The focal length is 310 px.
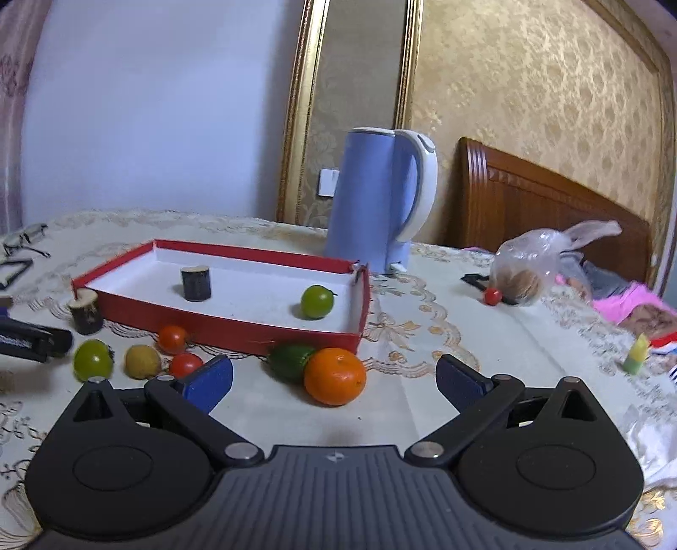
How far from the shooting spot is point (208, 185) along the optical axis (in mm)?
1009

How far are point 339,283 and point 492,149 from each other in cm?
99.2

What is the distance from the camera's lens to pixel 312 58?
0.815 m

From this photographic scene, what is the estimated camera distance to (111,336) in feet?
0.798

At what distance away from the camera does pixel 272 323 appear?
315 mm

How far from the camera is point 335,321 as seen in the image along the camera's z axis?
334 mm

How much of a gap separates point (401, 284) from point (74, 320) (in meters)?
0.430

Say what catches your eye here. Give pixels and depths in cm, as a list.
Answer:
- dark cane stump (196, 282): 32.4 cm
- plastic bag (538, 266): 40.2 cm
- blue kettle (381, 203): 46.5 cm
- red box (237, 334): 25.1 cm
- dark green fruit (291, 361): 22.8 cm
- wooden headboard (550, 203): 110.4 cm

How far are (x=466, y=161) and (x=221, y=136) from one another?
2.841 ft

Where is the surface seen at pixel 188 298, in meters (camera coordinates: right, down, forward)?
(-0.163, 0.017, 0.328)

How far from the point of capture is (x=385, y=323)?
34.5cm

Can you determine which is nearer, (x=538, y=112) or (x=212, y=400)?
(x=212, y=400)

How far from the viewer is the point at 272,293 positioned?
374mm

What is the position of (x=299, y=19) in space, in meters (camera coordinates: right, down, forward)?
(-0.126, -0.933, 0.827)

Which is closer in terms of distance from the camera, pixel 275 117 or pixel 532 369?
pixel 532 369

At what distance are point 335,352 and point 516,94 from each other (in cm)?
137.2

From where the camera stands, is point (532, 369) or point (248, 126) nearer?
point (532, 369)

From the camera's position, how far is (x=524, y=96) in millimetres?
1003
